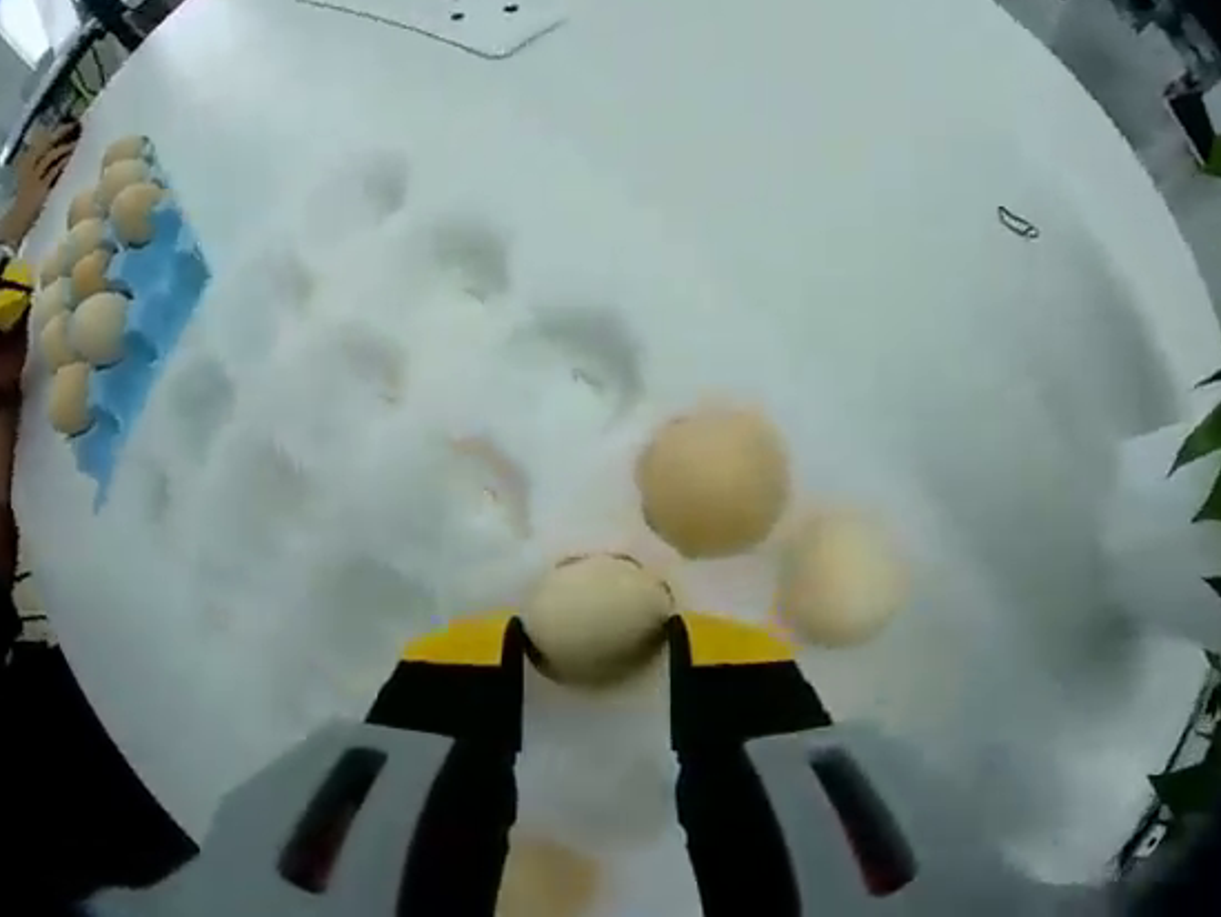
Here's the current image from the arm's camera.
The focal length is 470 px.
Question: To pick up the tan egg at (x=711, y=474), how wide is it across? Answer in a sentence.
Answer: The width across the tan egg at (x=711, y=474) works out to 41 millimetres.

